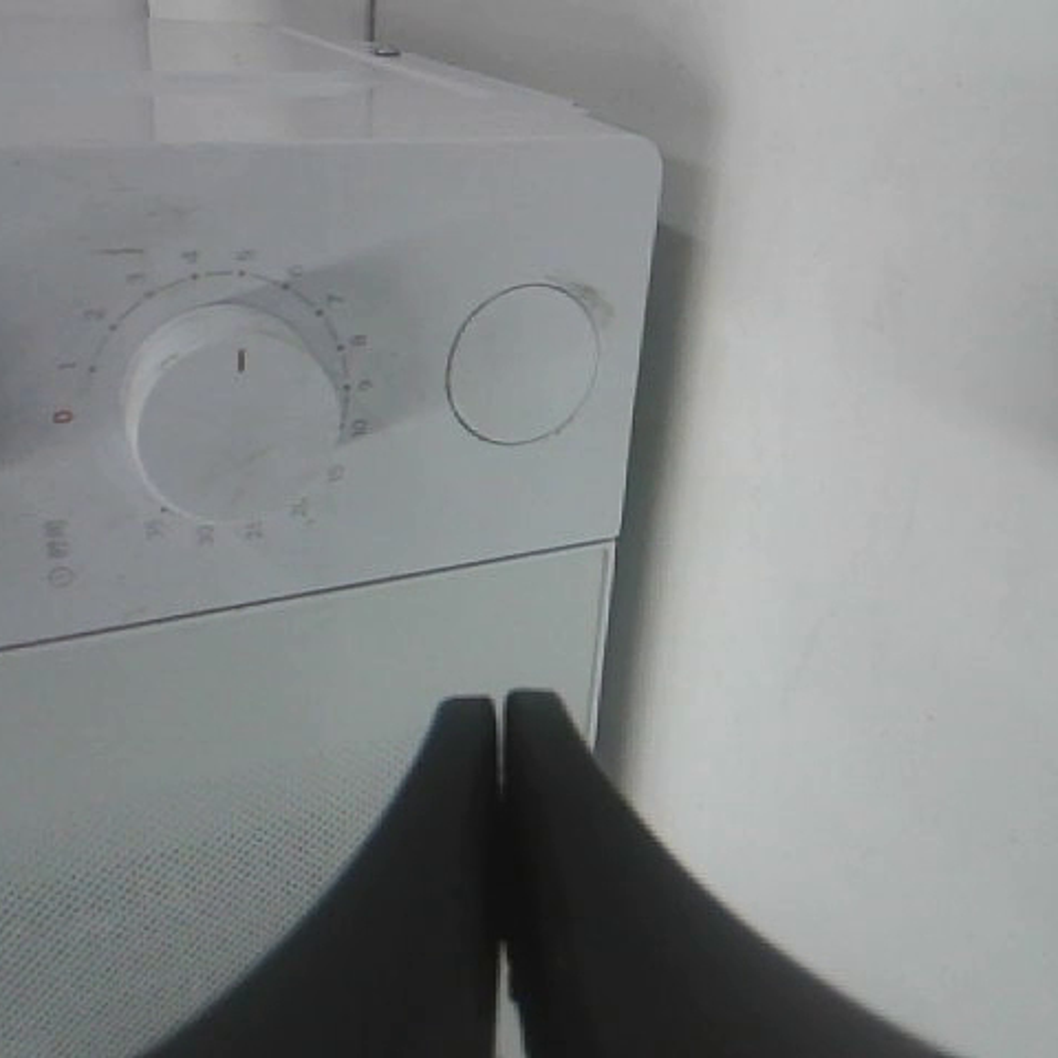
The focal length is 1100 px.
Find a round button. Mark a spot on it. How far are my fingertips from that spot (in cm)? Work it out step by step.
Where the fingertips would meet: pixel (480, 774), depth ~ 12.0 cm
Round button: pixel (523, 364), depth ~ 22.8 cm
Forward = object depth - fingertip depth = 22.8 - 12.0 = 10.8 cm
Right of the fingertips ~ 0.9 cm
Down from the fingertips ~ -5.7 cm
Distance = sqrt(forward**2 + right**2 + down**2) = sqrt(10.8**2 + 0.9**2 + (-5.7)**2) = 12.2 cm
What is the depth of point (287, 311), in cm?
20.4
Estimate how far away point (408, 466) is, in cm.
22.8
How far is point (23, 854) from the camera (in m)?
0.238
